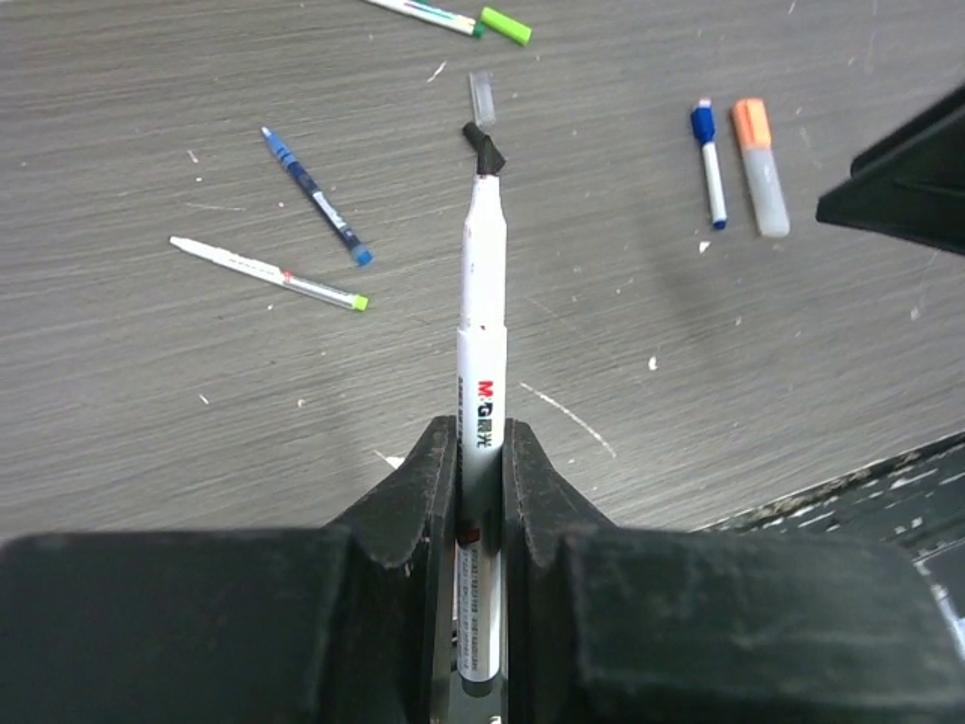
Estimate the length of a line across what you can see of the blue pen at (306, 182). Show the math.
Physical size ≈ 12.1 cm
Edges: (264, 126), (368, 263)
Apparent size = √((368 - 264)² + (263 - 126)²) = 172 px
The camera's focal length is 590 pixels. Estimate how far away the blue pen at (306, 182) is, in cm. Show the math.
Depth = focal length · physical size / apparent size = 590 · 12.1 / 172 = 41.5 cm
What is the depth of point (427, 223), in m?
0.410
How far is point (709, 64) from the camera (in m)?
0.494
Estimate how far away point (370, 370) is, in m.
0.377
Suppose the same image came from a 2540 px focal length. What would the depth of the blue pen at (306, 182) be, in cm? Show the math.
Depth = focal length · physical size / apparent size = 2540 · 12.1 / 172 = 178.7 cm
